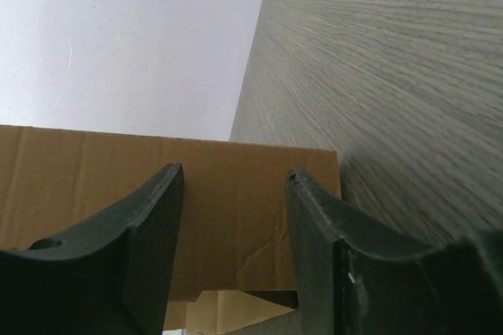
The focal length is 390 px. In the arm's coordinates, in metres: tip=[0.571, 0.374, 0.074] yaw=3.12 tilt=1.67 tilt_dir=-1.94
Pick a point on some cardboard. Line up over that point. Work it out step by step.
Cardboard: at (0, 183)
Going straight down, the gripper lands at: (358, 202)
Offset right in the picture ~ -0.019 m
Offset up in the picture ~ -0.012 m (measured parallel to the ground, though from here the point appears above the landing spot)
Picture right, in the arm's axes = (cos(yaw), sin(yaw)) = (cos(3.12), sin(3.12)) = (-1.000, 0.022)
Picture up, in the arm's axes = (-sin(yaw), cos(yaw)) = (-0.022, -1.000)
Move = offset right * picture right + offset up * picture up = -0.019 * (-1.000, 0.022) + (-0.012) * (-0.022, -1.000) = (0.019, 0.012) m
Target = tip + move = (0.571, 0.374) + (0.019, 0.012) = (0.590, 0.386) m
Length of the move = sqrt(0.019**2 + 0.012**2) = 0.022 m
Lined up before moving (within 0.02 m)? 0.022 >= 0.02, so no
